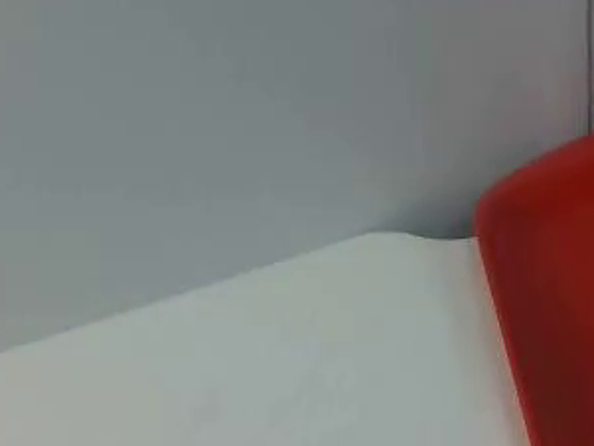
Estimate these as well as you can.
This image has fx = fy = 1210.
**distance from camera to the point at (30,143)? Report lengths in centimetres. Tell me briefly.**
The point at (30,143) sits 57.1 cm from the camera.

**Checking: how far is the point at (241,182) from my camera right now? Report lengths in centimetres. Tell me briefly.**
The camera is separated from the point at (241,182) by 62.6 cm.

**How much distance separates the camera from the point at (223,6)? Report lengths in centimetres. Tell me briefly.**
Relative to the camera, the point at (223,6) sits at a depth of 55.0 cm.

